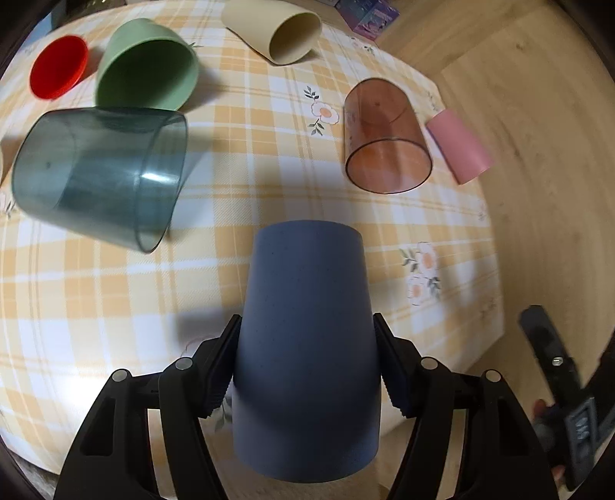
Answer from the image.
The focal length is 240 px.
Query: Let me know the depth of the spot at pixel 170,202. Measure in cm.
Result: 12.2
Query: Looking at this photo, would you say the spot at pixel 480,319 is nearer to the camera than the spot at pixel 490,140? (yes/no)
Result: Yes.
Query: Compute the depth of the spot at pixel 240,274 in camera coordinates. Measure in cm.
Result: 13.8
